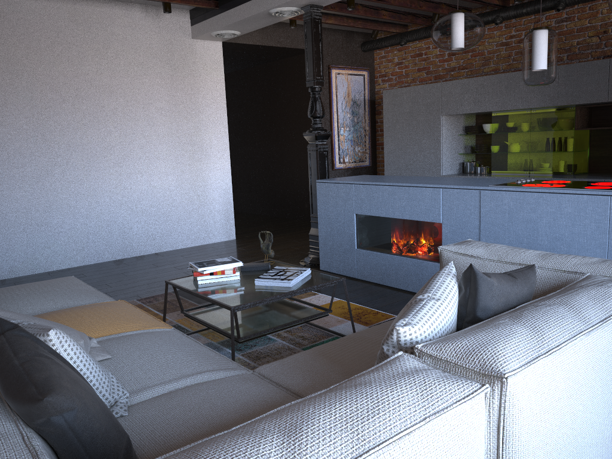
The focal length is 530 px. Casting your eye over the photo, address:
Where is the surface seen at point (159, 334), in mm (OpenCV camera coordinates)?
(-629, 439, 2282)

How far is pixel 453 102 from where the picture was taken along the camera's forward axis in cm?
619

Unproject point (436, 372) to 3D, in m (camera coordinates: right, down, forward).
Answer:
(0.30, 0.32, 1.22)

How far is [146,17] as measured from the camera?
227 inches

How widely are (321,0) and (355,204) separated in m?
1.88

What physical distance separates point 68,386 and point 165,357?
820 millimetres

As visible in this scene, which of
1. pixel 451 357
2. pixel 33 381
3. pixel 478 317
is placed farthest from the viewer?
pixel 478 317

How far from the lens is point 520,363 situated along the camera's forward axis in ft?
4.12

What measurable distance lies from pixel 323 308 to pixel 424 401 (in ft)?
6.62

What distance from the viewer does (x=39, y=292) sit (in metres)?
3.05

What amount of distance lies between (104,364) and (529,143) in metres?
5.33

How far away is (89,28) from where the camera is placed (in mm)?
5423

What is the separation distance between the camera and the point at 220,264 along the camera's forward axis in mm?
3082

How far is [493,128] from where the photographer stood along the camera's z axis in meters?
6.21

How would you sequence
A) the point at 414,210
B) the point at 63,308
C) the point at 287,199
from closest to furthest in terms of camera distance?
1. the point at 63,308
2. the point at 414,210
3. the point at 287,199

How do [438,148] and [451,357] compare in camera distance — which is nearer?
[451,357]

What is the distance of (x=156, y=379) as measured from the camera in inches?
70.7

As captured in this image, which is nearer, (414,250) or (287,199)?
(414,250)

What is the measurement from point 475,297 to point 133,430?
3.55ft

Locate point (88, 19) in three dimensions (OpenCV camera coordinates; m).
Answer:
(-2.22, -2.18, 5.40)

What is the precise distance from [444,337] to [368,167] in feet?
22.5

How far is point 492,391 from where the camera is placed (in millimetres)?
1195
